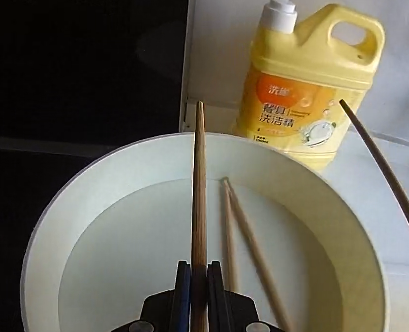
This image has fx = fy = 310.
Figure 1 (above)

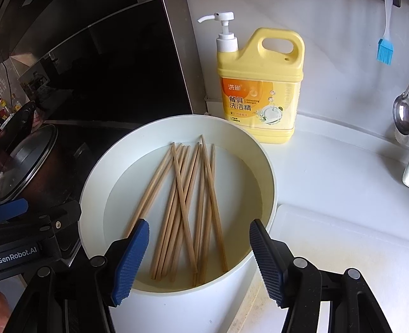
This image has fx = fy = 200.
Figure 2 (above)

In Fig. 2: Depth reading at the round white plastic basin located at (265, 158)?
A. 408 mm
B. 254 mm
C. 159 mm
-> B
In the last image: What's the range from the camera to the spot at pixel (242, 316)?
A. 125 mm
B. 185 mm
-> B
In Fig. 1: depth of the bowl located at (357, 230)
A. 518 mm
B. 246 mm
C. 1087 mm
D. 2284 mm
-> B
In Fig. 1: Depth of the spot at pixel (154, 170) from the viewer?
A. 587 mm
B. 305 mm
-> B
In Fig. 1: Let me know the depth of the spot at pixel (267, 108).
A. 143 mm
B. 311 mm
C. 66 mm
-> B
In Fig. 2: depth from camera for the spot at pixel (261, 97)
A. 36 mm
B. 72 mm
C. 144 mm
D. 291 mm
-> D
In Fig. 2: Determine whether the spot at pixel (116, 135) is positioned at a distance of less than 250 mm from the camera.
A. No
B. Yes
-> A
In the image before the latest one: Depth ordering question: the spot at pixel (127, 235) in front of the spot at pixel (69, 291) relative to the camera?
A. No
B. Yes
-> A
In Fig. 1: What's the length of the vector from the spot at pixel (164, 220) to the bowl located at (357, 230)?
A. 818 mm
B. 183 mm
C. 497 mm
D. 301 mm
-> B
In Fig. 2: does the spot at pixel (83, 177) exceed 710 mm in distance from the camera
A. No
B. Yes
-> A
